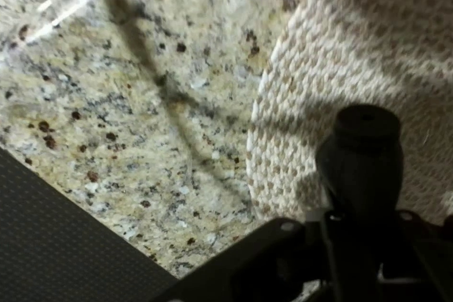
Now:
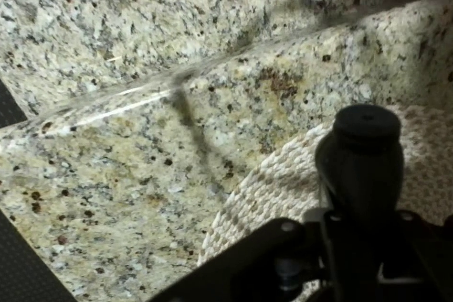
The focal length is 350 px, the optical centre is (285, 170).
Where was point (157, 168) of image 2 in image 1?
[170, 59]
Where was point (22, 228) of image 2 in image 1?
[43, 172]
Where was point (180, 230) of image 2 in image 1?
[217, 134]
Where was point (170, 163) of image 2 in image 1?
[183, 48]
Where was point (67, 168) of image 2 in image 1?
[67, 82]
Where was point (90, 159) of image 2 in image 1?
[90, 63]
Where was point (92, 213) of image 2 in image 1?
[115, 135]
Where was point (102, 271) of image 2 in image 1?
[148, 204]
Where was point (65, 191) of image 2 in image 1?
[75, 114]
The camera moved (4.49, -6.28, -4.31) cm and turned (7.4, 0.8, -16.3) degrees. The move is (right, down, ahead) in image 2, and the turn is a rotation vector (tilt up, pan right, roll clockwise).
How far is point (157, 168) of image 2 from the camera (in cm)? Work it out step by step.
Same point in image 1: (170, 59)
Lens distortion: small
Without the rotation = (170, 59) rotated by (-7.4, -0.8, 16.3) degrees = (197, 79)
Parallax in y = 79 - 168 = -89 px
Pixels from centre = 79 - 170 = -91 px
Depth = (focal length * move down - pixels from centre * move ahead) / parallax = (350 * (-6.28) - (-91) * (-4.31)) / (-89) = (-2198 - 392.21) / (-89) = -2590.21 / (-89) = 29.1 cm
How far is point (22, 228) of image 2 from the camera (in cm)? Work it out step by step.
Same point in image 1: (43, 172)
Lens distortion: small
Without the rotation = (43, 172) rotated by (-7.4, -0.8, 16.3) degrees = (40, 148)
Parallax in y = 148 - 228 = -80 px
Pixels from centre = 148 - 170 = -22 px
Depth = (focal length * move down - pixels from centre * move ahead) / parallax = (350 * (-6.28) - (-22) * (-4.31)) / (-80) = (-2198 - 94.82) / (-80) = -2292.82 / (-80) = 28.7 cm
